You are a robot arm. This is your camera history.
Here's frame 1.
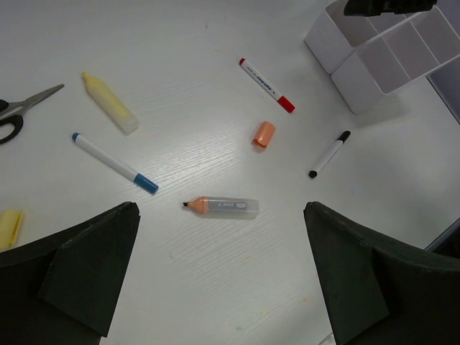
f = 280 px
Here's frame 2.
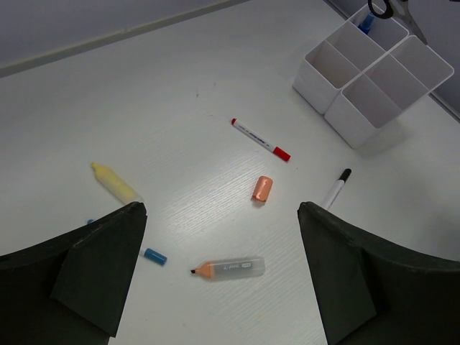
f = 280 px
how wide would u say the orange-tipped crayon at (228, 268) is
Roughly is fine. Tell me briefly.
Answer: The physical width of the orange-tipped crayon at (228, 268) comes out to 1in.
